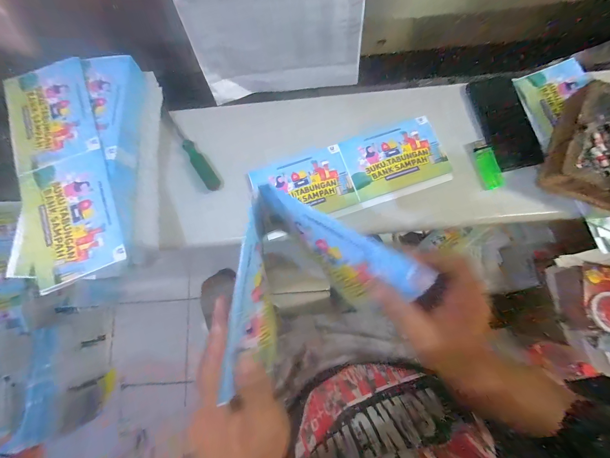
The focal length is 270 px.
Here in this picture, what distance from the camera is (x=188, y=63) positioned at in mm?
478

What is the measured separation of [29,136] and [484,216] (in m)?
0.652

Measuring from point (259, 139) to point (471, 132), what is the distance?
0.416 meters

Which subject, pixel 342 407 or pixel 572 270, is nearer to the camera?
pixel 342 407

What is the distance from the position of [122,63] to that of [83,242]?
0.254 m

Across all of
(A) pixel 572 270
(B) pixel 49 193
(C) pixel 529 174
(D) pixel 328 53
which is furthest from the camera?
(A) pixel 572 270

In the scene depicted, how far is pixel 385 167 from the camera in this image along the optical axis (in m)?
0.420

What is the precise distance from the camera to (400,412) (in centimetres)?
32.0

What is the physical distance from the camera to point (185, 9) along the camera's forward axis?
413 millimetres

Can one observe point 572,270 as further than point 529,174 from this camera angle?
Yes

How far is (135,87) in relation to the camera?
1.290ft

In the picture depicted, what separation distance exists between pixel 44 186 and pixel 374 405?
494 mm

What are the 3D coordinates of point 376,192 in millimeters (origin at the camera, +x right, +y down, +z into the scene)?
(112, -58, 415)

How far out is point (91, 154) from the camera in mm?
342

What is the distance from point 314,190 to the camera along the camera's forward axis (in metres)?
0.422

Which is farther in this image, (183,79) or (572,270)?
(572,270)

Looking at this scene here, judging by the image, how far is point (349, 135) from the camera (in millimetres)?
588

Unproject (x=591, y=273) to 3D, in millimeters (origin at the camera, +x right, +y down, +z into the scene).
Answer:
(728, 113, 676)

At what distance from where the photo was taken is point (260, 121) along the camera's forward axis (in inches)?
23.13

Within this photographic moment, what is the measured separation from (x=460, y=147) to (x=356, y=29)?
26.7cm

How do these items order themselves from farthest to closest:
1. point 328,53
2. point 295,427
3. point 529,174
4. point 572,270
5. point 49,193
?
point 572,270 > point 328,53 > point 529,174 > point 295,427 > point 49,193

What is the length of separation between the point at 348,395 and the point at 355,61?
1.821 ft

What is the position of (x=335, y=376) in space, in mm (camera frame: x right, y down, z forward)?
(45, 216, 389)
